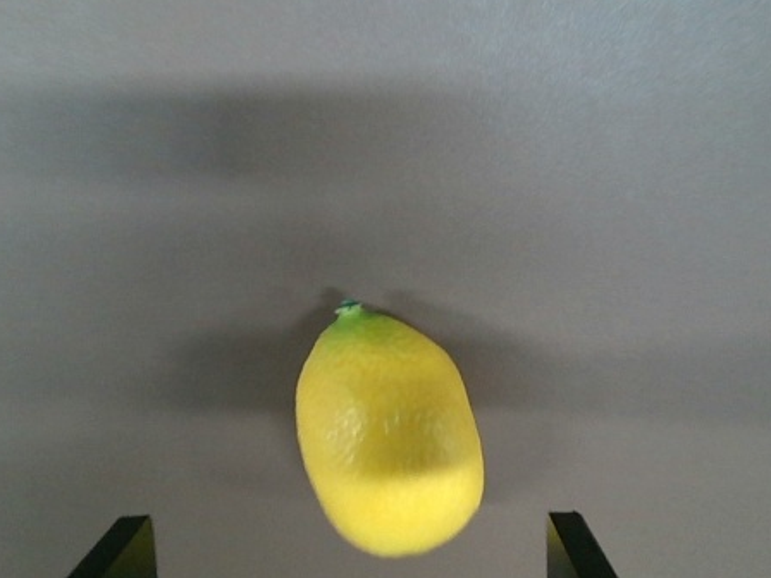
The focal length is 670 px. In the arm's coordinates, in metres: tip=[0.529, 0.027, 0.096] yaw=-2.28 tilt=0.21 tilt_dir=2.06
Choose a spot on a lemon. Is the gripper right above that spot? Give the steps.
Lemon: at (386, 425)
Where the gripper would land: (370, 434)
Gap right in the picture ≈ 0.004 m
Gap up in the picture ≈ 0.002 m
Picture right, in the arm's axes = (cos(yaw), sin(yaw)) = (cos(-2.28), sin(-2.28)) = (-0.651, -0.759)
Picture up, in the arm's axes = (-sin(yaw), cos(yaw)) = (0.759, -0.651)
Move = gap right × picture right + gap up × picture up = 0.004 × (-0.651, -0.759) + 0.002 × (0.759, -0.651) = (-0.001, -0.004) m
Goal = tip + move = (0.529, 0.027) + (-0.001, -0.004) = (0.528, 0.023) m
Length of the move = √((-0.001)² + (-0.004)²) = 0.004 m
Lined up (within 0.02 m)? 0.004 < 0.02, so yes
